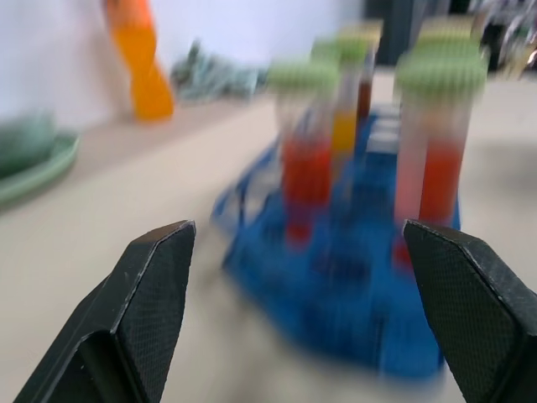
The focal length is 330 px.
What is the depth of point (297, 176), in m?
0.181
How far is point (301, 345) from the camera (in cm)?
15.5
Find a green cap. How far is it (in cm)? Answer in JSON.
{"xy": [433, 79], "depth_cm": 12.5}
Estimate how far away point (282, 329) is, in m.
0.161
